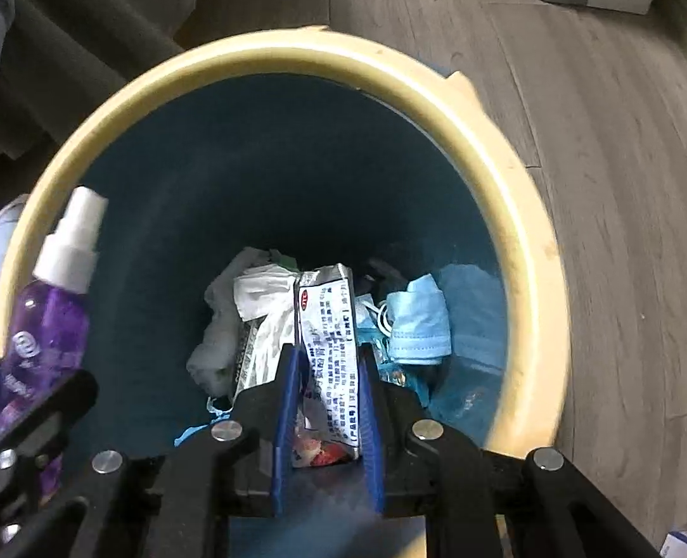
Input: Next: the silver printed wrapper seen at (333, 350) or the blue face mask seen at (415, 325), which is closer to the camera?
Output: silver printed wrapper
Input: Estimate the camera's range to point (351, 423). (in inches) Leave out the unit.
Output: 4.8
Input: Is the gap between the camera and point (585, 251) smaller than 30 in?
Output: Yes.
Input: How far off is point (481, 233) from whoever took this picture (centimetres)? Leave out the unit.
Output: 13.2
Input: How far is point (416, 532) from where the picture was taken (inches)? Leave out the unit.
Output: 4.3
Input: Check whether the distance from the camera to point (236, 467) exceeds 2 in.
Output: Yes.
